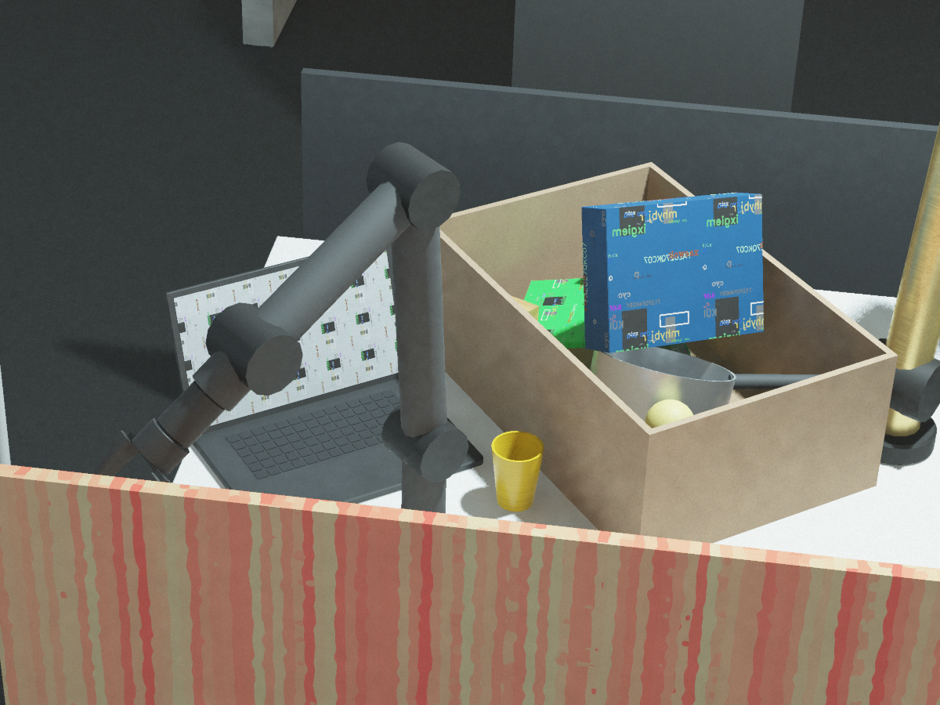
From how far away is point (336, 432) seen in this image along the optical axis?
10.278 feet

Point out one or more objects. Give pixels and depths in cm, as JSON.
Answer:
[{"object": "box", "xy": [672, 271], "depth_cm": 303.7}]

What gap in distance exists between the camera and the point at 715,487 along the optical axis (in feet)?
9.560

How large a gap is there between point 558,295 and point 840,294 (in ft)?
1.684

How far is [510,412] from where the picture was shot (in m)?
3.133

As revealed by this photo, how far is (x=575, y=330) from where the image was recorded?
3.185 metres

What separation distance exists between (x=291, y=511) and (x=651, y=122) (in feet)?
5.385

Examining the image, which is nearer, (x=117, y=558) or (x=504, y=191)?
(x=117, y=558)

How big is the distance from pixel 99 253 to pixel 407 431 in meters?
2.160

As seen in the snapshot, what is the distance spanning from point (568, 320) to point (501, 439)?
28.0 centimetres

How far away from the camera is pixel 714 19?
4.190 meters

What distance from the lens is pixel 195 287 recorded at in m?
3.070

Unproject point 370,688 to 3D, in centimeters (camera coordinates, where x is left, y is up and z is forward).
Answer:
(10.5, -35.3, 232.1)

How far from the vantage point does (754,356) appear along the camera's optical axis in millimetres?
3259

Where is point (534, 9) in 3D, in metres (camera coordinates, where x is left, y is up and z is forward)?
(-0.124, 0.659, 4.231)

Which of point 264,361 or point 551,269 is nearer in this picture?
point 264,361

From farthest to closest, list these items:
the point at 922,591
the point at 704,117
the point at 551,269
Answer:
the point at 704,117
the point at 551,269
the point at 922,591

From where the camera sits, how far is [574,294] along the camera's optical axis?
128.51 inches
